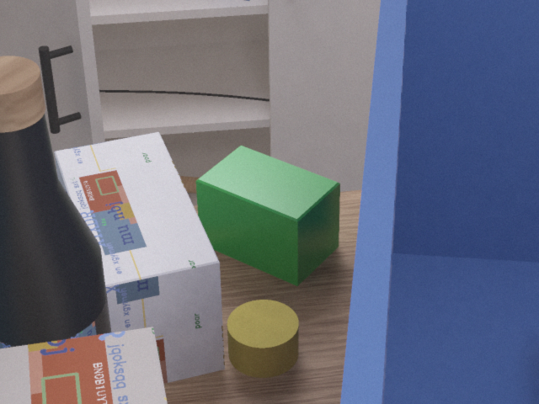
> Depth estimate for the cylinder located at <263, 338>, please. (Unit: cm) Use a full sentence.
In camera coordinates, the cylinder located at <263, 338> has a depth of 65.9 cm.
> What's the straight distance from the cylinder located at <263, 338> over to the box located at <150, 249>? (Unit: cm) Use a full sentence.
The vector from the cylinder located at <263, 338> to the box located at <150, 249> has a length of 8.0 cm.
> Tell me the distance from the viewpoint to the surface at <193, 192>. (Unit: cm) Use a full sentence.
The picture puts the surface at <193, 192> at a depth of 188.1 cm.
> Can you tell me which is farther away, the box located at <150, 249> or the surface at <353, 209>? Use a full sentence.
Checking the box located at <150, 249> against the surface at <353, 209>, the farther from the camera turns out to be the surface at <353, 209>.
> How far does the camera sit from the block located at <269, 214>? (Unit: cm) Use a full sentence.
From the lens, the block located at <269, 214> is about 70.8 cm away.
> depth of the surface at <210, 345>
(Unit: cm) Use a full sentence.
The surface at <210, 345> is at a depth of 65.7 cm.
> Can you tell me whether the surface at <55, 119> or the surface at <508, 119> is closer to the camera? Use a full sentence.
Of the surface at <55, 119> and the surface at <508, 119>, the shallower in depth is the surface at <508, 119>.
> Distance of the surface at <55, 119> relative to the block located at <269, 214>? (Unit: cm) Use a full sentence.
Measured in 3D, the distance from the block located at <269, 214> to the surface at <55, 119> is 64.8 cm.
